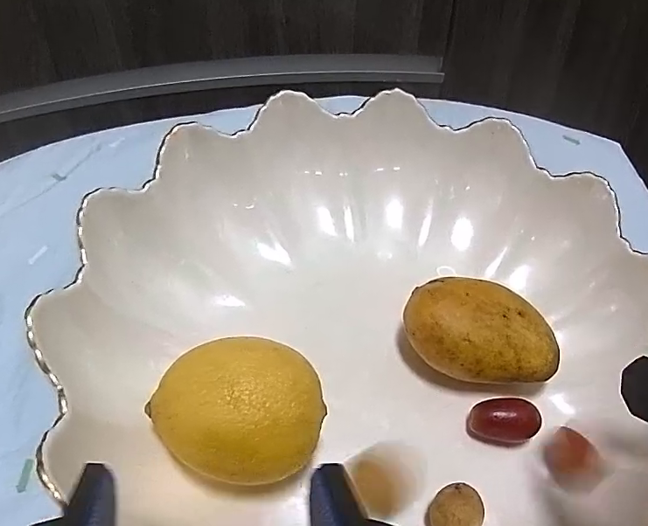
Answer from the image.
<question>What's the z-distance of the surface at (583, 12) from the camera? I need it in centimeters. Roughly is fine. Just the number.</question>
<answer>59</answer>
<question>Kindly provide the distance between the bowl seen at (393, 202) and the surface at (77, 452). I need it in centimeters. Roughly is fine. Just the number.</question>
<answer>21</answer>
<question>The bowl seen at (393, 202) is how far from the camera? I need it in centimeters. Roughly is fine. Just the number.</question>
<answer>29</answer>
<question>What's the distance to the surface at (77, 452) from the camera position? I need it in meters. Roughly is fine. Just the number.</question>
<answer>0.15</answer>
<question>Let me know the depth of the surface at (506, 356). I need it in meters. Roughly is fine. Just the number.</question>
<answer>0.22</answer>
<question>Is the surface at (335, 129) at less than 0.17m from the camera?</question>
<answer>no</answer>
